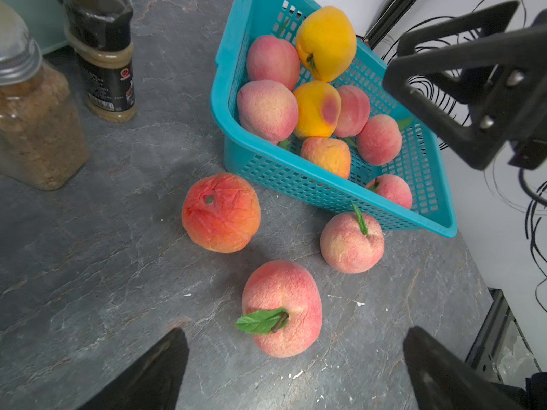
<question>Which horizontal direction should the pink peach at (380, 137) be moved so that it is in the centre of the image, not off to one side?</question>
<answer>left</answer>
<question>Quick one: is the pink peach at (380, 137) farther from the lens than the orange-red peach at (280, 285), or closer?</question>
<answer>farther</answer>
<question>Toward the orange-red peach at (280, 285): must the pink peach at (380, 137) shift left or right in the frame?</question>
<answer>left</answer>
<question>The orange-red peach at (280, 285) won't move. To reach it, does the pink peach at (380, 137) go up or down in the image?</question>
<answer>down</answer>
